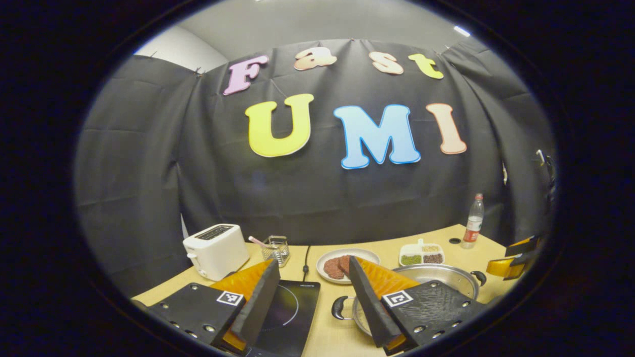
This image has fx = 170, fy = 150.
How much is the distance from the spot at x=182, y=137 to the spot at x=233, y=128, in mm? Leave out the unit.
Answer:
480
depth of the spot at x=182, y=137
Measure in mm. Leave out the unit.
Answer:
806
Camera-to-spot at x=382, y=282 range, in mm? Leave out the unit.
Answer:
91
